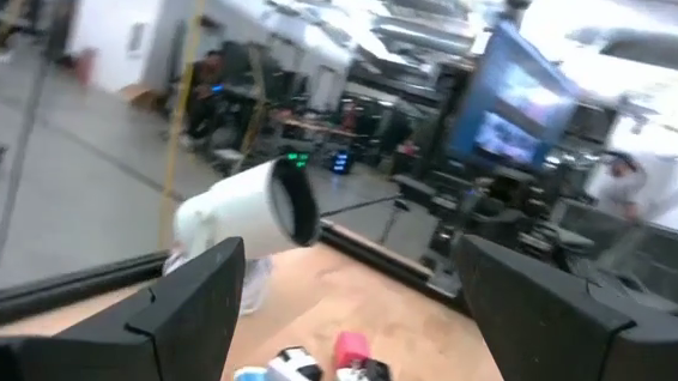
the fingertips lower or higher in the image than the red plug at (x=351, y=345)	higher
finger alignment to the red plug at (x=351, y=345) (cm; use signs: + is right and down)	(+3.1, +26.1)
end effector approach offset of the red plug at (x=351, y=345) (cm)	24.4
